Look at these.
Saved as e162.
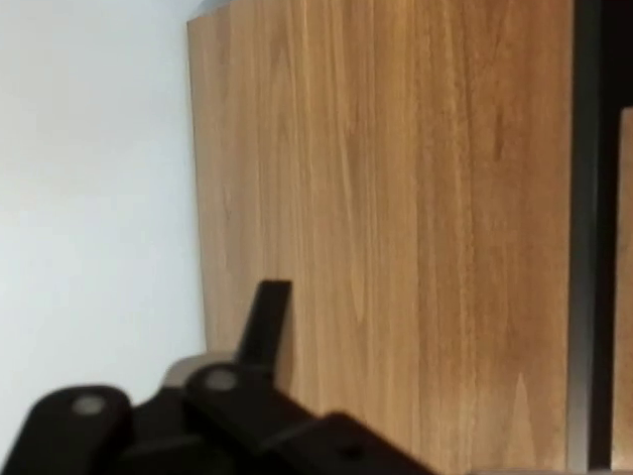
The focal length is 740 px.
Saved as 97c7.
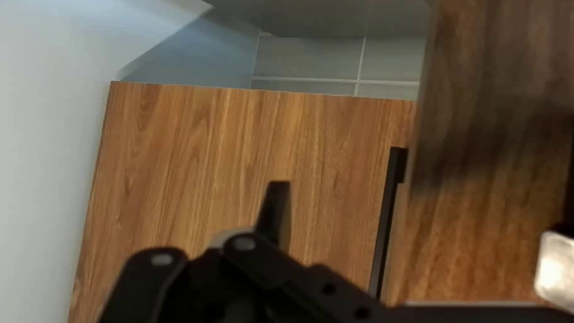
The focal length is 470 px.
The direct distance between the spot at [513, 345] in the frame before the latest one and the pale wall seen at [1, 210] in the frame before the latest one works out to 53.2 cm.
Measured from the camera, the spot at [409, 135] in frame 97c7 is 46.6 cm away.
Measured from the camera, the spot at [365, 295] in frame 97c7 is 9.0 cm away.
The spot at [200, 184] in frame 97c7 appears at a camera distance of 65.0 cm.
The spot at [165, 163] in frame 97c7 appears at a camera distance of 69.7 cm.
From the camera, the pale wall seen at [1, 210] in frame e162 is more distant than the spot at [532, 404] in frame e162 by 38.7 cm.
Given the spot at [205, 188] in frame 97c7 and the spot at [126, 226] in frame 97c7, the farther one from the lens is the spot at [126, 226] in frame 97c7.
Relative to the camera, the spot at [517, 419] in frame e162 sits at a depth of 30.4 cm.
